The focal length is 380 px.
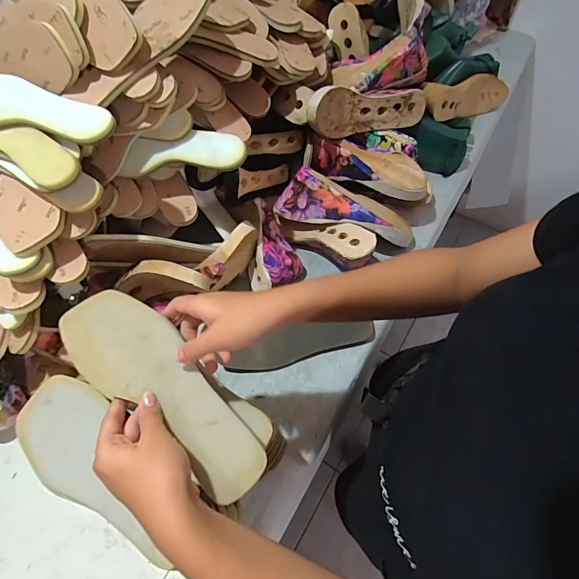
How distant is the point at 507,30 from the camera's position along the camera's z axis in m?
0.917

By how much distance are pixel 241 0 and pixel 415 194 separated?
0.417 metres

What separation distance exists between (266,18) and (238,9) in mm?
53

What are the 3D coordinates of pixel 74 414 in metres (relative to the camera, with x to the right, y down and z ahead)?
(-0.231, 0.132, 0.436)

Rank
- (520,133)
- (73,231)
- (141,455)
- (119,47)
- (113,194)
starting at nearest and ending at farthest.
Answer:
(141,455) < (119,47) < (73,231) < (113,194) < (520,133)

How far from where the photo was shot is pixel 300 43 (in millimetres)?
615

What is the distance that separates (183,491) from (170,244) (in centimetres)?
36.3

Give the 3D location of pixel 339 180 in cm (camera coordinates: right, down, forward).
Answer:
(9.0, -19.6, 65.7)

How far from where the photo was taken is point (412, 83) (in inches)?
27.80

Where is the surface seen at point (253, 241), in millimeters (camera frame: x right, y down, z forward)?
(-56, -79, 601)

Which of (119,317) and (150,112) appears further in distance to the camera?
(150,112)

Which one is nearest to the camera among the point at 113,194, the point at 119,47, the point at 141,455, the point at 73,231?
the point at 141,455

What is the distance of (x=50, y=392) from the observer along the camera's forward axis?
45.0cm

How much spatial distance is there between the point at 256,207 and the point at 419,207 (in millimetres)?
305

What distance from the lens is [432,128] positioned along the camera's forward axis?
0.675m

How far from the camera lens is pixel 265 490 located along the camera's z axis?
525mm

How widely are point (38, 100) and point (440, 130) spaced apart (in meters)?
0.635

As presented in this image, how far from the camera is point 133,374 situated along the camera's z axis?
0.382 metres

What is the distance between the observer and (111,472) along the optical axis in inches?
12.16

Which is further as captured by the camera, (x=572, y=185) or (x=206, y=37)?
(x=572, y=185)

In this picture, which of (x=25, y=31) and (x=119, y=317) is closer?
(x=119, y=317)

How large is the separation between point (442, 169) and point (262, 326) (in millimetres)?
566

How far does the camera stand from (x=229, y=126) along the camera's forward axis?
577mm
